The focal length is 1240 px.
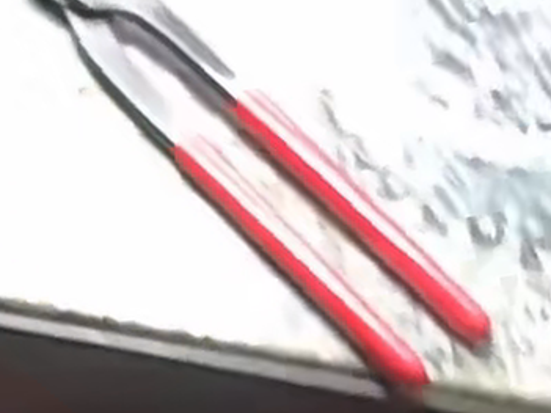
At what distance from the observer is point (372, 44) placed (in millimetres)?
422

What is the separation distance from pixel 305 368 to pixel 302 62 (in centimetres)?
11.1

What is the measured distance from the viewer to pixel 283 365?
0.368m

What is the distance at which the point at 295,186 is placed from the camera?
393 mm

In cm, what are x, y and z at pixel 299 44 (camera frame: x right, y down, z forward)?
(0.8, -5.5, 42.5)

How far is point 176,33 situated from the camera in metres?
0.412

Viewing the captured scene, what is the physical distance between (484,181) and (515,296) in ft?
0.119

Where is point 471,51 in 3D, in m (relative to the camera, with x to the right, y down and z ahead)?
(0.065, -0.051, 0.420)

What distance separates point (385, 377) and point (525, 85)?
0.114 m

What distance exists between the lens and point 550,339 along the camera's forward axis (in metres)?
0.377

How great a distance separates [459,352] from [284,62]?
0.118m

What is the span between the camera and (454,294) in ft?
1.216

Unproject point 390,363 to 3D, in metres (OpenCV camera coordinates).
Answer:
(0.033, 0.046, 0.364)

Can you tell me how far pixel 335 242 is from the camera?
0.386m

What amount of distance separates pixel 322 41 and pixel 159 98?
0.060m

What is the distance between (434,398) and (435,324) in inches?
0.87

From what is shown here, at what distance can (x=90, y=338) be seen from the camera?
371 millimetres

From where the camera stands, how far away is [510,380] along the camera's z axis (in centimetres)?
36.5
